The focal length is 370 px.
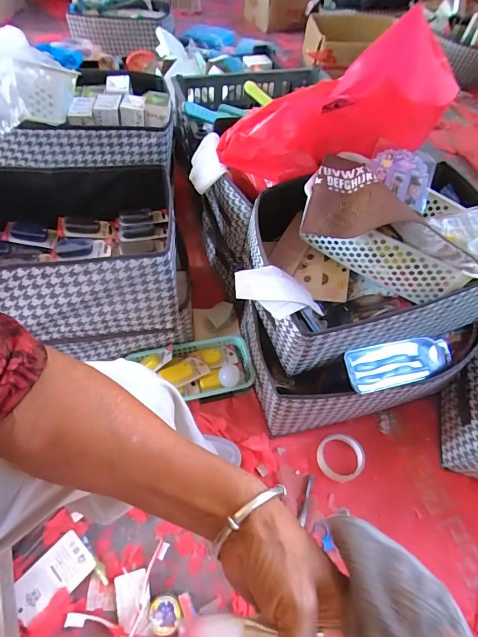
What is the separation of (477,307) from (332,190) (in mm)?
344

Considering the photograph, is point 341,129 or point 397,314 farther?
point 341,129

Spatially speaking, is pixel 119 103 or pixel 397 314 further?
pixel 119 103

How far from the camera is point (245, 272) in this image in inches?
20.79

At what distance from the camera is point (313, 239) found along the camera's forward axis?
630 millimetres

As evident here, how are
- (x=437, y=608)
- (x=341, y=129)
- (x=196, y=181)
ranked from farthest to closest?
(x=196, y=181) > (x=341, y=129) > (x=437, y=608)

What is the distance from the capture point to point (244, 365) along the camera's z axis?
0.82m

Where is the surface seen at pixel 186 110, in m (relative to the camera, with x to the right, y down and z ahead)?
(-0.140, -0.556, 0.985)

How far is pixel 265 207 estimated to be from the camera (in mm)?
675

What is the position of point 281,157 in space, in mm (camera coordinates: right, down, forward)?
(72, -269, 617)

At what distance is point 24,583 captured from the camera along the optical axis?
0.60 metres

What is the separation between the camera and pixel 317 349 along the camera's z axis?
0.56m

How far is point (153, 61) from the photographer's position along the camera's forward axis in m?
1.26

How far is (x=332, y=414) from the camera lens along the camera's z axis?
27.20 inches

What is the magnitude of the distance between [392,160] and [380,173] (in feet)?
0.13

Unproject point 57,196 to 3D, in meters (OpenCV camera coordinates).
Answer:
(-0.359, -0.242, 0.732)

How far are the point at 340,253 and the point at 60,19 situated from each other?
6.531 ft

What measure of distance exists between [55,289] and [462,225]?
2.138ft

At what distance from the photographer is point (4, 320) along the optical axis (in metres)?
0.26

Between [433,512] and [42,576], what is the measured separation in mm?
682

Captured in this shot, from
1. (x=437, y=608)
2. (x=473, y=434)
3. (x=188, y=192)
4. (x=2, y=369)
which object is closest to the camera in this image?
(x=437, y=608)

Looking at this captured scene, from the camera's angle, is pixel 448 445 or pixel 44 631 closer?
pixel 44 631

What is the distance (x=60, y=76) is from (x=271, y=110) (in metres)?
0.42
